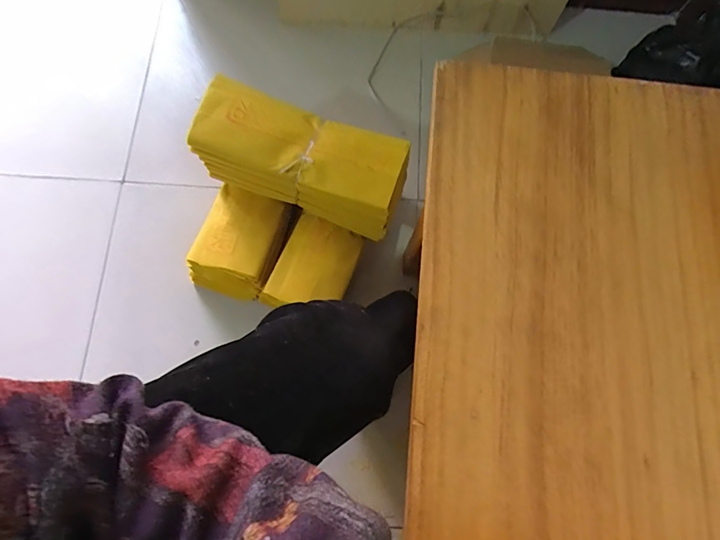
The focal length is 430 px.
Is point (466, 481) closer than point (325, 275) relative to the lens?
Yes

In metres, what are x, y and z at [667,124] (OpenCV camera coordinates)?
(0.281, -0.133, 0.388)

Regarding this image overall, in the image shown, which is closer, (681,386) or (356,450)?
(681,386)

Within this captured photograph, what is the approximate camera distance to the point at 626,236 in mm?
363

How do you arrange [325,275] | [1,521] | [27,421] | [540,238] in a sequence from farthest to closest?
1. [325,275]
2. [540,238]
3. [27,421]
4. [1,521]

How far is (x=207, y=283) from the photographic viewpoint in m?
0.745

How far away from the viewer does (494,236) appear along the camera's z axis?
35.8 cm

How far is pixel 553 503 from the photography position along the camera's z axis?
1.008 ft

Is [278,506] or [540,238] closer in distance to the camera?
[278,506]

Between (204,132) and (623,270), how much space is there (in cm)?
55.1

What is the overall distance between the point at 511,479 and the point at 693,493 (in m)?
0.135

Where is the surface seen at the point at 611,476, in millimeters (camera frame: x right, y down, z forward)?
(186, 153, 314)

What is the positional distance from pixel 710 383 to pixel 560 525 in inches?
6.46

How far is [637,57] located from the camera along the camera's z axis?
33.77 inches

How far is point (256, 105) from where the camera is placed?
662 mm

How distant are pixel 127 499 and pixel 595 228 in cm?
38.3

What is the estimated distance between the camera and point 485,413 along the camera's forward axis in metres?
0.321

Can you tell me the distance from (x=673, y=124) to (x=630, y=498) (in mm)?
323

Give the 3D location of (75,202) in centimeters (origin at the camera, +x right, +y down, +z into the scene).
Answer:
(-56.9, -13.5, 85.0)

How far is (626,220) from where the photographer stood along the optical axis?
0.367 metres

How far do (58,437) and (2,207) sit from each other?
0.862 metres

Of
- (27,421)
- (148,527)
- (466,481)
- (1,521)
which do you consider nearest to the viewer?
(1,521)

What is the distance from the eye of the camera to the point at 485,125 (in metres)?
0.387
